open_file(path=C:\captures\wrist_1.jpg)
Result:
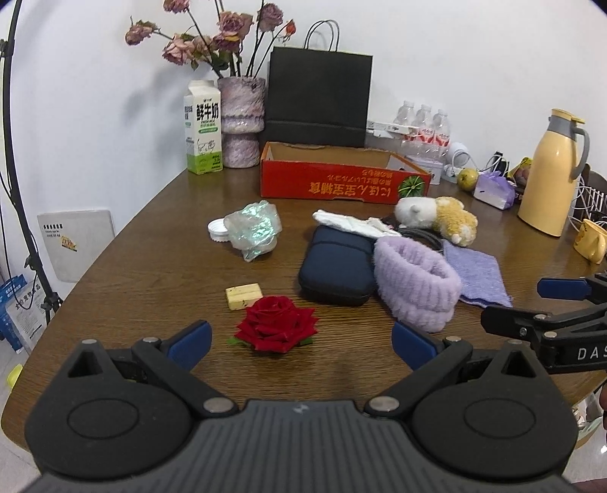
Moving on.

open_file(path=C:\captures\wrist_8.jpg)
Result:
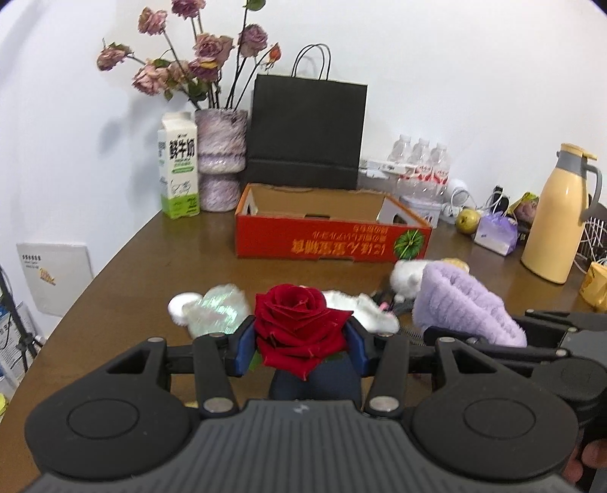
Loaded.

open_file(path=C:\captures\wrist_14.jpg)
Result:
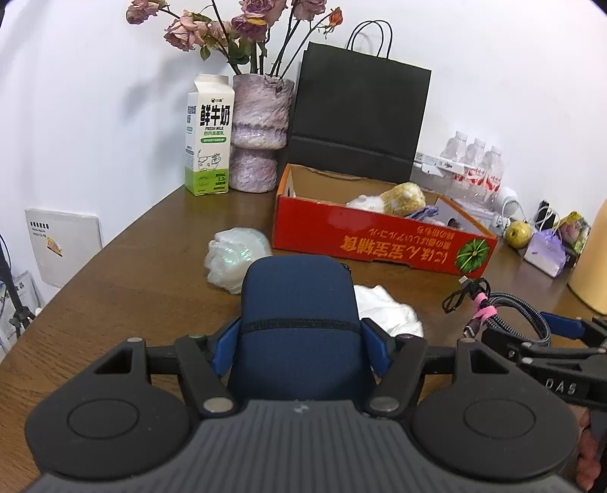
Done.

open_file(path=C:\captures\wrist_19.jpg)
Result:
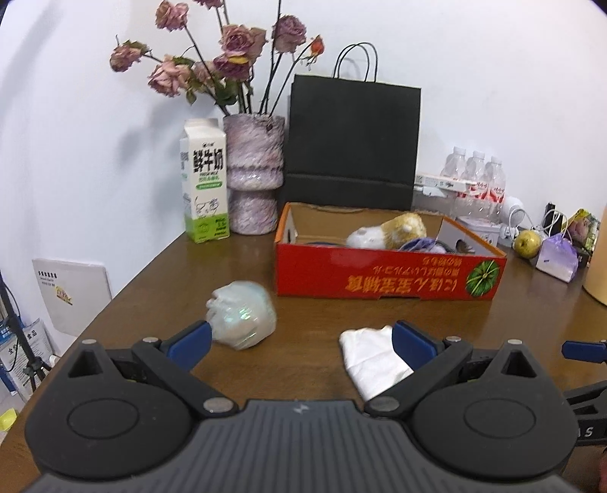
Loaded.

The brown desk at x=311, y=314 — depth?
316 mm.
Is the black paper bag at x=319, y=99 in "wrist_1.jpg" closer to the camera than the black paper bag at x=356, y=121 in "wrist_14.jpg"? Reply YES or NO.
NO.
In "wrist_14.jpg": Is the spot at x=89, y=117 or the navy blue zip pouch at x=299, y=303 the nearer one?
The navy blue zip pouch at x=299, y=303.
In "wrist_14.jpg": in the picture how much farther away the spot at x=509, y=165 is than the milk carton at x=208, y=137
159 mm.
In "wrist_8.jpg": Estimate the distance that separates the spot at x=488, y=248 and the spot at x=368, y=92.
501 mm.
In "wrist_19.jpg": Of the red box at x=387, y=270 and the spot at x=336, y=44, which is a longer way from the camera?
The spot at x=336, y=44.
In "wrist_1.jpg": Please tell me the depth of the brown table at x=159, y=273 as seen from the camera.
285 mm.
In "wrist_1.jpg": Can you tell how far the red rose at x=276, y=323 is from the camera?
195 mm.
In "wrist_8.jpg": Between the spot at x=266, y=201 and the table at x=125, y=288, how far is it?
374 mm.
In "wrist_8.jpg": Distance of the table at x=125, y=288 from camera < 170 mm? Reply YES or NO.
NO.
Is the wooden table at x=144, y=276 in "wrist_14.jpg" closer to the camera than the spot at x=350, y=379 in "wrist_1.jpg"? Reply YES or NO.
NO.
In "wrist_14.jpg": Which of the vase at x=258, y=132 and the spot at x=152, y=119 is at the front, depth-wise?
The vase at x=258, y=132.
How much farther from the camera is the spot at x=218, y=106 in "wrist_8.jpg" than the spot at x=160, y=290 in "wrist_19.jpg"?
187 mm.
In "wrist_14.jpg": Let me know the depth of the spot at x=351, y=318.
128 mm.
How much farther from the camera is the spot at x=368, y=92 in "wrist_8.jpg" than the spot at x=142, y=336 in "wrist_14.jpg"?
453 mm.
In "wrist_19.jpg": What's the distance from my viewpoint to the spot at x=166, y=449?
41 mm.
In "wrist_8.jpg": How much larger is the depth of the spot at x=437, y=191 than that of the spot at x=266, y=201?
106 mm.
